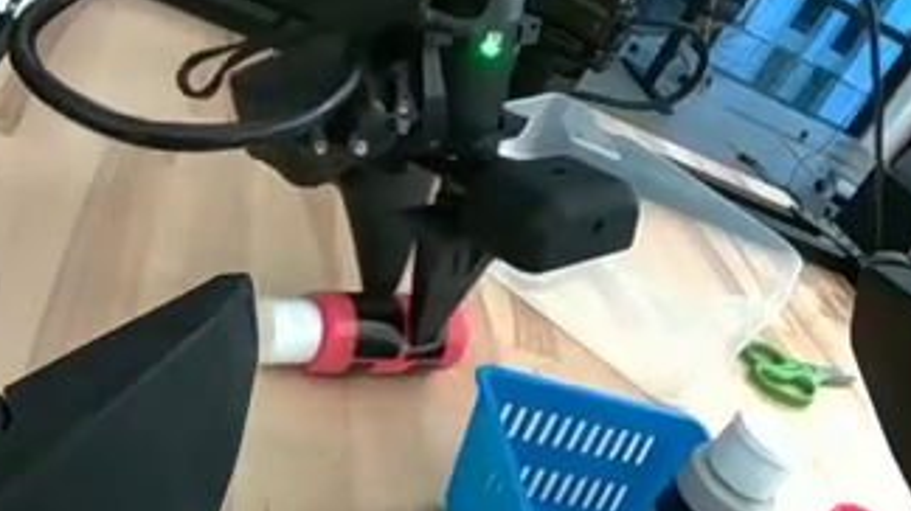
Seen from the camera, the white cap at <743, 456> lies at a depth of thirty-one centimetres.
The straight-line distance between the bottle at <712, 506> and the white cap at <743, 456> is two centimetres.
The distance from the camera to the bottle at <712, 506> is thirty-one centimetres.
